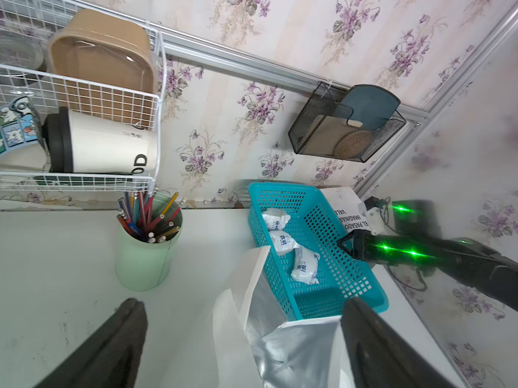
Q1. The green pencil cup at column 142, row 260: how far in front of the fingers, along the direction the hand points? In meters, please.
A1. 0.227 m

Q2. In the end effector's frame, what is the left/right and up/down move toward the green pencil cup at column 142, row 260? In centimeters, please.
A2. left 16.9 cm, down 20.7 cm

